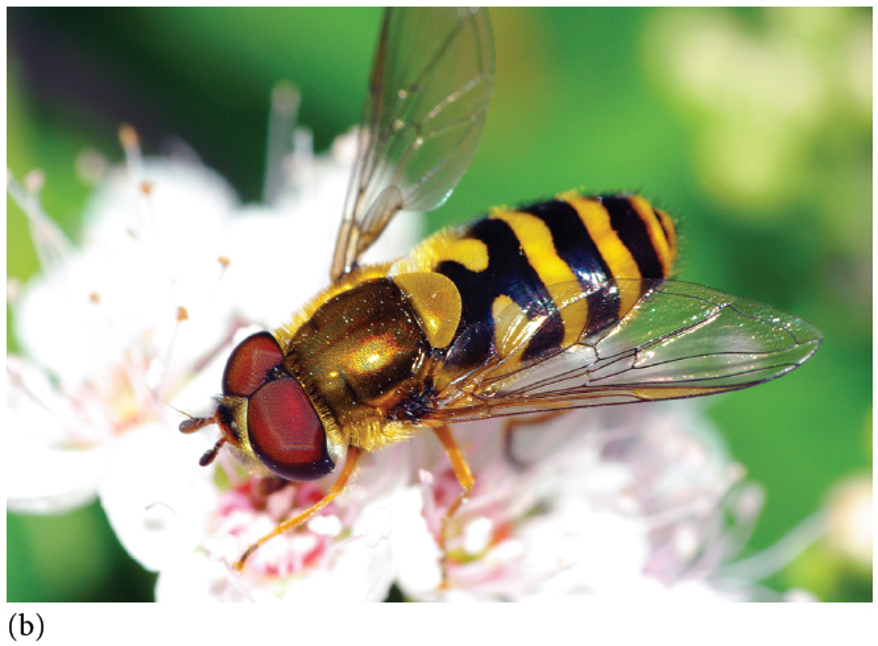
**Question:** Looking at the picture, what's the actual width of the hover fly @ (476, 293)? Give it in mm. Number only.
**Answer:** 10

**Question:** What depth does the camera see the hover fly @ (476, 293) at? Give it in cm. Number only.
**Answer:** 2.8

